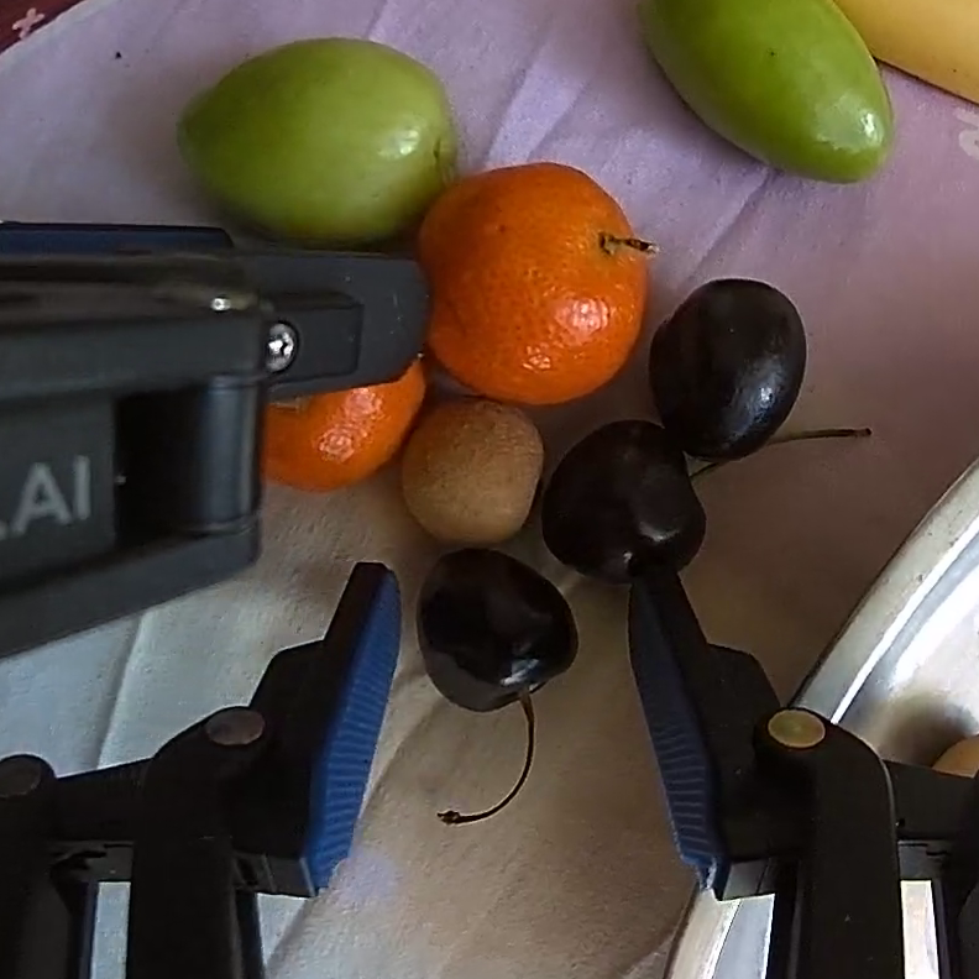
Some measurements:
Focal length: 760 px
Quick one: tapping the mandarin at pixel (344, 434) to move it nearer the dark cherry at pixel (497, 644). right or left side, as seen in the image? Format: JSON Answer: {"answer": "left"}
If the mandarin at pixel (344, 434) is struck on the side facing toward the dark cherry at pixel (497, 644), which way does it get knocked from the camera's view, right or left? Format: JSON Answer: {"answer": "left"}
